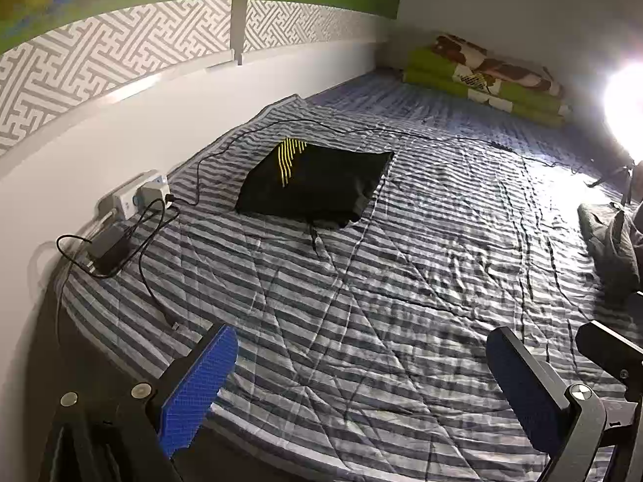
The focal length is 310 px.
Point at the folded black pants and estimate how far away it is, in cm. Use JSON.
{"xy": [313, 184], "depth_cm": 53.4}
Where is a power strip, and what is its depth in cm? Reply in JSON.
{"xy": [133, 197], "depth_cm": 45.7}
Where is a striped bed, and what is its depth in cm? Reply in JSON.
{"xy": [409, 295], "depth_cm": 41.6}
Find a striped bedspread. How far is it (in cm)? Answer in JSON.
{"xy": [385, 320], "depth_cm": 38.1}
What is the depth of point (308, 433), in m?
0.261
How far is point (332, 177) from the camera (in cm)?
55.7
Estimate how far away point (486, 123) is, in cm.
111.1
